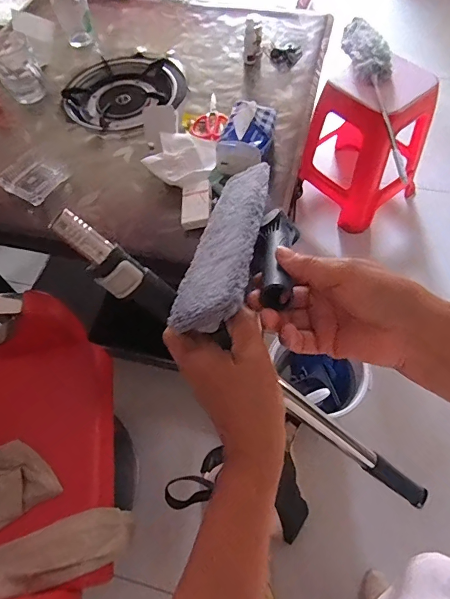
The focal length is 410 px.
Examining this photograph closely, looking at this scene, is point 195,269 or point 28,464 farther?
point 28,464

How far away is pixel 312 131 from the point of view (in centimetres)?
151.7

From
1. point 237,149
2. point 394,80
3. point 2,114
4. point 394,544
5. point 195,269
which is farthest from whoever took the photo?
point 394,80

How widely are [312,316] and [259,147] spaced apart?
0.56 meters

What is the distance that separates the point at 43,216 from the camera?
0.83 metres

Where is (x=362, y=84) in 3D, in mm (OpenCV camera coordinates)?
(442, -690, 1317)

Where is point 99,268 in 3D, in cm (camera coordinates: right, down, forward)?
(-8.6, -2.2, 28.2)

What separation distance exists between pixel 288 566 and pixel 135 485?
19.09 inches

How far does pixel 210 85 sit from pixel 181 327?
91.1cm

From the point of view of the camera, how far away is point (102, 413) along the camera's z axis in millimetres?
943

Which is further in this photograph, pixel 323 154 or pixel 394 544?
pixel 323 154

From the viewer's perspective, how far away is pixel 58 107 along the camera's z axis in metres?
1.01

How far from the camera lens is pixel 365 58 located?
1.32 m

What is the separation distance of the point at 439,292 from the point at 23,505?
160.1 cm

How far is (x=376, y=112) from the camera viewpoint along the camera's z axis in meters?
1.29

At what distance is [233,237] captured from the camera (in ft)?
1.11

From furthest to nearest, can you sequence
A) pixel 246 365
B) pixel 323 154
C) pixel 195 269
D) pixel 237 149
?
pixel 323 154
pixel 237 149
pixel 195 269
pixel 246 365

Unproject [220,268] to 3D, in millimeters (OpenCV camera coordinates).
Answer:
(-4, -23, 304)

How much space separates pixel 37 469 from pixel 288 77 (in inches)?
40.48

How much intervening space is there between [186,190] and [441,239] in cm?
131.6

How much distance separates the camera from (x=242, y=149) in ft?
2.53

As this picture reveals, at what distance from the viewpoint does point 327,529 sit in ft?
3.69

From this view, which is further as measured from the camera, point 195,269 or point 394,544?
point 394,544
